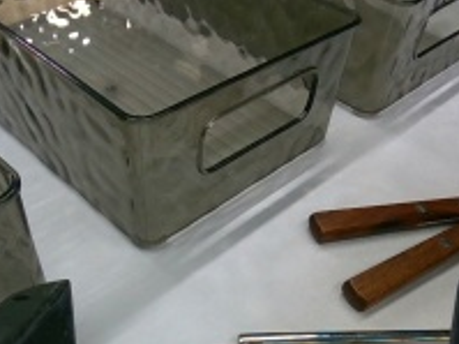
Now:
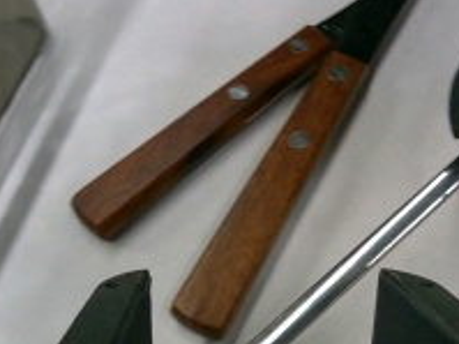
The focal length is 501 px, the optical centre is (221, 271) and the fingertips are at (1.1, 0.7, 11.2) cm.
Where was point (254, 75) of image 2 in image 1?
[432, 205]
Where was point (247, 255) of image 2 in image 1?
[396, 278]
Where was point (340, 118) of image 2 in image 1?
out of view
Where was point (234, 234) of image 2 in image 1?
[392, 266]
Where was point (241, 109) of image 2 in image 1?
[418, 217]
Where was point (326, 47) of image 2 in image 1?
out of view
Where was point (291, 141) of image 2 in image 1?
[440, 241]
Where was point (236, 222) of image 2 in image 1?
[395, 262]
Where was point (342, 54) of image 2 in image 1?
out of view
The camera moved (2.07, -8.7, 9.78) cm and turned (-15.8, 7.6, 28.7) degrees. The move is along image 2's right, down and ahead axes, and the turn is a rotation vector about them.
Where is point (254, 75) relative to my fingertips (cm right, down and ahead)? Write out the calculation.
In image 1: (432, 205)
Lens distortion: small
Without the rotation = (432, 205) rotated by (15.8, -7.6, -28.7) degrees = (282, -19)
Shift in y = -19 - 75 = -94 px
Pixels from centre = -19 - 271 = -290 px
Depth = (focal length * move down - pixels from centre * move ahead) / shift = (501 * (-8.7) - (-290) * 9.78) / (-94) = (-4358.7 - (-2836.2)) / (-94) = -1522.5 / (-94) = 16.2 cm
Right of the camera = (x - centre x) * depth / focal length = (254 - 221) * 16.2 / 501 = 1.1 cm
Down from the camera = (y - centre y) * depth / focal length = (75 - 271) * 16.2 / 501 = -6.3 cm
Offset = (right, down, depth) - fingertips = (1.1, -6.3, 16.2) - (1.1, 0.7, 11.2) = (0.0, -7.0, 5.0) cm
Is that point where the fingertips would close? no
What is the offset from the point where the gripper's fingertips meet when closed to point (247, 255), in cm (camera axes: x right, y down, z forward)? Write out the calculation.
In image 1: (396, 278)
Lens distortion: small
Without the rotation = (396, 278) rotated by (15.8, -7.6, -28.7) degrees = (281, 73)
Shift in y = 73 - 255 = -182 px
Pixels from centre = 73 - 271 = -198 px
Depth = (focal length * move down - pixels from centre * move ahead) / shift = (501 * (-8.7) - (-198) * 9.78) / (-182) = (-4358.7 - (-1936.44)) / (-182) = -2422.26 / (-182) = 13.3 cm
Right of the camera = (x - centre x) * depth / focal length = (247 - 221) * 13.3 / 501 = 0.7 cm
Down from the camera = (y - centre y) * depth / focal length = (255 - 271) * 13.3 / 501 = -0.4 cm
Offset = (right, down, depth) - fingertips = (0.7, -0.4, 13.3) - (1.1, 0.7, 11.2) = (-0.4, -1.1, 2.1) cm
Is that point where the fingertips would close? no
